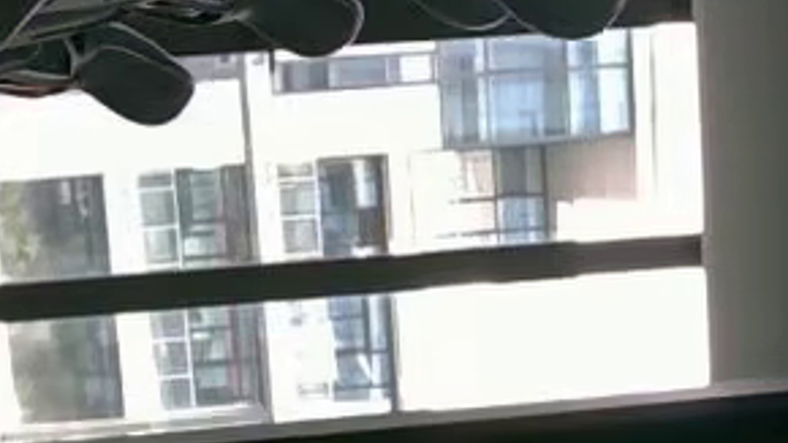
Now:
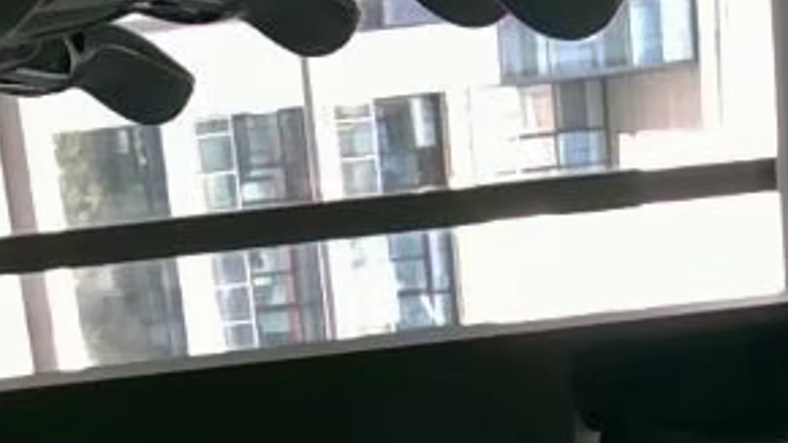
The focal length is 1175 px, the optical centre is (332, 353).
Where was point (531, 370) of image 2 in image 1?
out of view
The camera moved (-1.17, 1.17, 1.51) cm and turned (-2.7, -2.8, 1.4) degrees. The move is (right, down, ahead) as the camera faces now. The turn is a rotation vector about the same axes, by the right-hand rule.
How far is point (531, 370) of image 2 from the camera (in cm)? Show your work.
Same point in image 1: out of view, so can't triangulate
Estimated depth ≈ 39.6 cm
